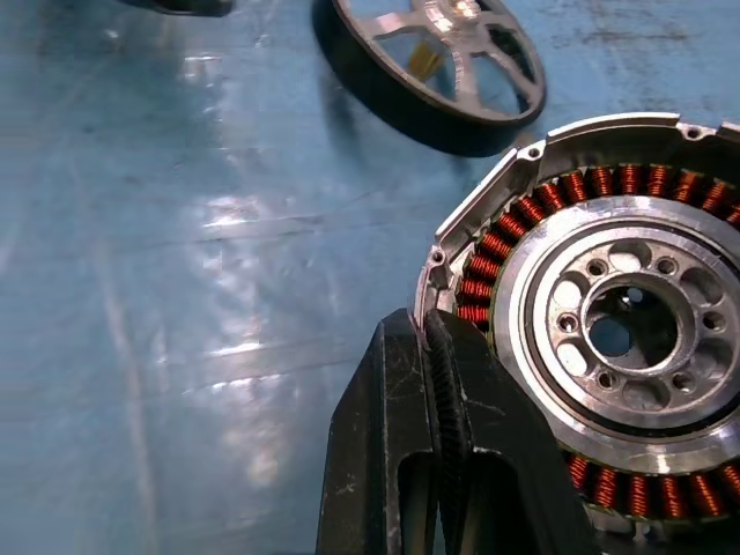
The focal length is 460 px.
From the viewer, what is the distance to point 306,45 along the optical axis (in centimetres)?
16.7

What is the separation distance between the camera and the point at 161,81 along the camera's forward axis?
0.489 ft

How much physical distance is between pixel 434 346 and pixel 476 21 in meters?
0.115

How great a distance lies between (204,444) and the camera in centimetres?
10.9

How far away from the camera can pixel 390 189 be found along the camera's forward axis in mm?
145

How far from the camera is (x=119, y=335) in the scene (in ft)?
0.380

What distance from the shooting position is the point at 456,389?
0.067 m

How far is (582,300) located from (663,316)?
2.1 centimetres

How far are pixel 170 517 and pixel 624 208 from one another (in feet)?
0.414

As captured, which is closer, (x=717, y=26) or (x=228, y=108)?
(x=228, y=108)

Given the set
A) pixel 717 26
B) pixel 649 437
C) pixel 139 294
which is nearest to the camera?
pixel 649 437

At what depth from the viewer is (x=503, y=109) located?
0.522 ft

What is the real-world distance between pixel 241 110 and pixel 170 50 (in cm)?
3.6

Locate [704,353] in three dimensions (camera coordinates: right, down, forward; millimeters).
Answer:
(73, 15, 98)

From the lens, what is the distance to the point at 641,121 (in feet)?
0.341

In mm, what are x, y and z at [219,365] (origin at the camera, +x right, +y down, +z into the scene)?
(-37, 21, 117)

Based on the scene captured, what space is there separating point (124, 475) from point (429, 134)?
0.387ft

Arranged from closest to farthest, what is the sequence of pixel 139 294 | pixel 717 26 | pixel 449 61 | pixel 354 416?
pixel 354 416 → pixel 139 294 → pixel 449 61 → pixel 717 26

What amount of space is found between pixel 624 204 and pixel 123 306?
0.127 m

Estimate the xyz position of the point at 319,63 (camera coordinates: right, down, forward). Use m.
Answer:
(-0.016, -0.079, 0.163)

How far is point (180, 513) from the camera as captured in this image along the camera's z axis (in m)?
0.102
